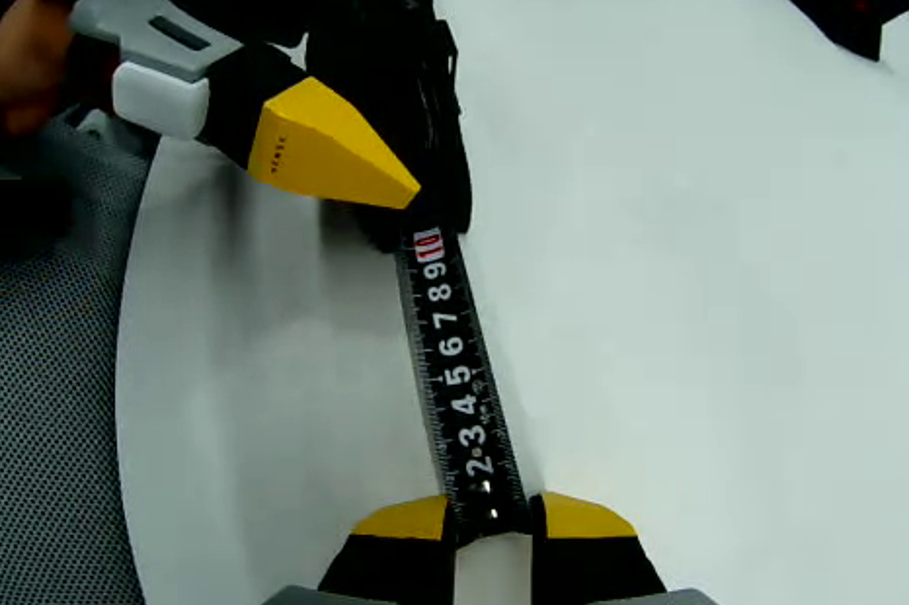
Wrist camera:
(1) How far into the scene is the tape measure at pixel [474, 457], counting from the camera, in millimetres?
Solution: 111 millimetres
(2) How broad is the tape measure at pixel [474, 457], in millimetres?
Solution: 23 millimetres
